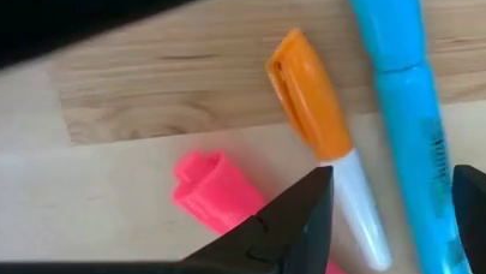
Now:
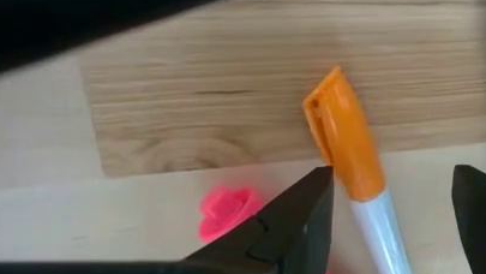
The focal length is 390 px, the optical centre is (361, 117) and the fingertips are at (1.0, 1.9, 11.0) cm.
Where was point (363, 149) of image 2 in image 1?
[328, 111]
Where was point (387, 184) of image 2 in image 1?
[354, 145]
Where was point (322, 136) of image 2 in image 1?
[288, 99]
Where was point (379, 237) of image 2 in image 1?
[350, 198]
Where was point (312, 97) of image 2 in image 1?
[275, 61]
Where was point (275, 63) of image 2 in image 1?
[234, 26]
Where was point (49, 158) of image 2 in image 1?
[15, 127]
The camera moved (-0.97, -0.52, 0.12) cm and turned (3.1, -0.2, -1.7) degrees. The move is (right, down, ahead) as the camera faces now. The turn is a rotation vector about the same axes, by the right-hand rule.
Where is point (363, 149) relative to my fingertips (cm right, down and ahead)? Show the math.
Match in image 1: (328, 111)
Lens distortion: small
Corrected for the turn = (328, 111) rotated by (-3.1, 0.2, 1.7) degrees = (329, 131)
Disparity in x = 329 - 363 = -34 px
Pixels from centre = 329 - 361 = -32 px
Depth = (focal length * move right - pixels from centre * move ahead) / disparity = (390 * (-0.97) - (-32) * 0.12) / (-34) = (-378.3 - (-3.84)) / (-34) = -374.46 / (-34) = 11.0 cm
Right of the camera = (x - centre x) * depth / focal length = (363 - 361) * 11.0 / 390 = 0.1 cm
Down from the camera = (y - centre y) * depth / focal length = (149 - 117) * 11.0 / 390 = 0.9 cm
Offset = (right, down, depth) - fingertips = (0.1, 0.9, 11.0) - (1.0, 1.9, 11.0) = (-0.9, -1.0, 0.0) cm
Is that point where the fingertips would close? yes
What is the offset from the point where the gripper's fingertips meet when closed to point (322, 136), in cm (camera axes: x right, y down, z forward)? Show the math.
Match in image 1: (288, 99)
Lens distortion: small
Corrected for the turn = (288, 99) rotated by (-3.1, 0.2, 1.7) degrees = (290, 118)
Disparity in x = 290 - 322 = -32 px
Pixels from centre = 290 - 361 = -71 px
Depth = (focal length * move right - pixels from centre * move ahead) / disparity = (390 * (-0.97) - (-71) * 0.12) / (-32) = (-378.3 - (-8.52)) / (-32) = -369.78 / (-32) = 11.6 cm
Right of the camera = (x - centre x) * depth / focal length = (322 - 361) * 11.6 / 390 = -1.2 cm
Down from the camera = (y - centre y) * depth / focal length = (136 - 117) * 11.6 / 390 = 0.6 cm
Offset = (right, down, depth) - fingertips = (-1.2, 0.6, 11.6) - (1.0, 1.9, 11.0) = (-2.2, -1.3, 0.6) cm
Is that point where the fingertips would close? maybe
